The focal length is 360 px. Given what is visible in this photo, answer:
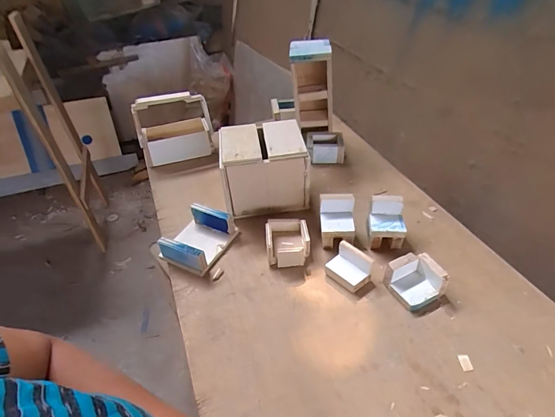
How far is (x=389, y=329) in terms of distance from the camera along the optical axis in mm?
516

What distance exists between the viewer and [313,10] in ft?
4.455

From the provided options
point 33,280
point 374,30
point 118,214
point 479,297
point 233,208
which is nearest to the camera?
point 479,297

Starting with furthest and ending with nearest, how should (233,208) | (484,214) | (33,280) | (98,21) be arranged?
(98,21) → (33,280) → (484,214) → (233,208)

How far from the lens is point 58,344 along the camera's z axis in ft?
1.213

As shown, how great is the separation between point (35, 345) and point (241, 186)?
38.6 centimetres

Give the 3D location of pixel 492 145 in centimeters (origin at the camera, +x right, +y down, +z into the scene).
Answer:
(46.8, -13.6, 77.8)

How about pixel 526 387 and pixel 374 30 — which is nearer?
pixel 526 387

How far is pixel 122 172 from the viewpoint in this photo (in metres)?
2.148

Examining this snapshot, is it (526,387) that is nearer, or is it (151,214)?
(526,387)

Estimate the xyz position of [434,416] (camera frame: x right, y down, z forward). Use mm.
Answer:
(187, 247, 426)

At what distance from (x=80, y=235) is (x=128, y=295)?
1.459 ft

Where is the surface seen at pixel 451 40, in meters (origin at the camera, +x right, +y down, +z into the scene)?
(0.420, -0.406, 0.866)

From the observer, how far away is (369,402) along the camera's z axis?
44.2 centimetres

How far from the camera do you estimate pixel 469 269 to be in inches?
23.45

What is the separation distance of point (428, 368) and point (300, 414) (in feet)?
0.587

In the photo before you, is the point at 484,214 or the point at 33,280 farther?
the point at 33,280

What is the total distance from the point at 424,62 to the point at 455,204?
1.264 ft

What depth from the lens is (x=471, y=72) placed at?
0.865m

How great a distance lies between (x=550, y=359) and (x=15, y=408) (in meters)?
0.577

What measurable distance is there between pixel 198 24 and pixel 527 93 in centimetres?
220.7

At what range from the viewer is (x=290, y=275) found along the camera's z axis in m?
0.601

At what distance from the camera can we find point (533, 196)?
2.456ft
